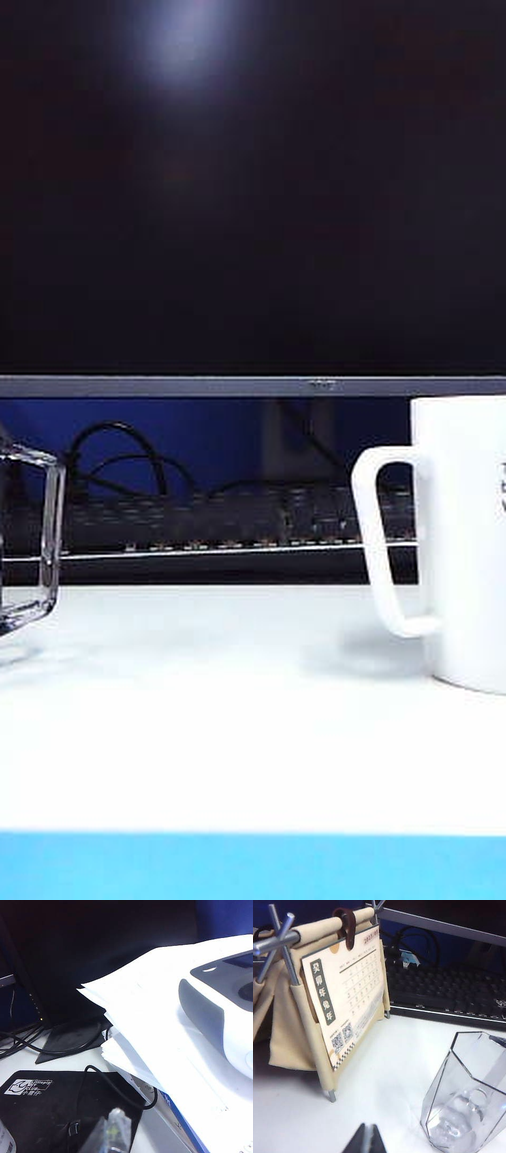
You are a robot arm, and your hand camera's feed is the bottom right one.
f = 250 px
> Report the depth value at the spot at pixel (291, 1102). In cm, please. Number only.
25.2
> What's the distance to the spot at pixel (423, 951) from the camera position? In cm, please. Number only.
60.1
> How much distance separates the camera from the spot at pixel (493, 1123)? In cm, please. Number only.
20.9
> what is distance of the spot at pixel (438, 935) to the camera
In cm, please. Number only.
56.8
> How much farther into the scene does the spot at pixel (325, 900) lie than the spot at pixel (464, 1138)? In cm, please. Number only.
30.6
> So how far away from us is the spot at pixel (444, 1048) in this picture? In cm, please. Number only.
38.6
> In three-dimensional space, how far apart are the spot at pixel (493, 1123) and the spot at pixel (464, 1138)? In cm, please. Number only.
4.1
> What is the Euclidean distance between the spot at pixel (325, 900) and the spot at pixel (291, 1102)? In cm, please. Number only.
44.7
